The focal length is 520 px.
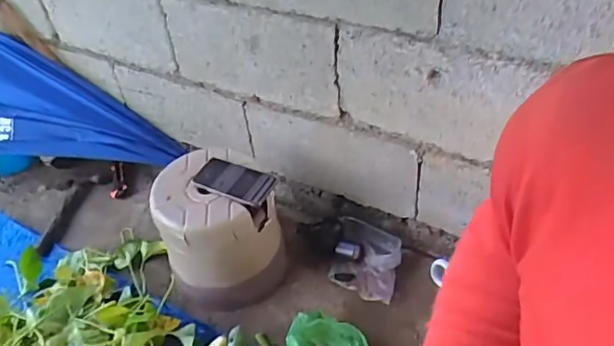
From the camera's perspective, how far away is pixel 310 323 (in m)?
0.967

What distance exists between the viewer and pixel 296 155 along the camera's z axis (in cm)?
118.6

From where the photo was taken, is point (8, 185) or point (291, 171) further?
point (8, 185)

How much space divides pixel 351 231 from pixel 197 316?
0.380 metres

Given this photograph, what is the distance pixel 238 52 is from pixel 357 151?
1.056 ft

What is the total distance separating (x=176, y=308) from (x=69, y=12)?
29.10 inches

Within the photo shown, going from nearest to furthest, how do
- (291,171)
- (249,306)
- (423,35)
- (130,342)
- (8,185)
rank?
1. (423,35)
2. (130,342)
3. (249,306)
4. (291,171)
5. (8,185)

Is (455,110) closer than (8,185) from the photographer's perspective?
Yes

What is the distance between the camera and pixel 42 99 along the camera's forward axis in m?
1.304

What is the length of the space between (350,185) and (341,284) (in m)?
0.221

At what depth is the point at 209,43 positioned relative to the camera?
109.4cm

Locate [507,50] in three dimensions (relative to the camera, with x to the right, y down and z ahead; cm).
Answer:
(30.6, -18.6, 78.5)

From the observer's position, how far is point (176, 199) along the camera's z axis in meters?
1.003

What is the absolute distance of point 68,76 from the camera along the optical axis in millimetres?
1352

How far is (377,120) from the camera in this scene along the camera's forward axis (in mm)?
1000

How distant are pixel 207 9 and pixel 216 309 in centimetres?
61.4

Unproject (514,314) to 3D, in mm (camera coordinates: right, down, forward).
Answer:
(180, 122, 445)

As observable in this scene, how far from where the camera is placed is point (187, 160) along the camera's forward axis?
1.069 meters

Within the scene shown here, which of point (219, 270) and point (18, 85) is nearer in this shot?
point (219, 270)

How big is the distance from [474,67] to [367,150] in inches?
11.84

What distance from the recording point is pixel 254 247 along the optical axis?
1.016 m

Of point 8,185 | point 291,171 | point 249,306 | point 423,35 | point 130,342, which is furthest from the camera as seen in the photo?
point 8,185

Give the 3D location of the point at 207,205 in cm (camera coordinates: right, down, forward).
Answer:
(-18.7, 6.2, 97.7)
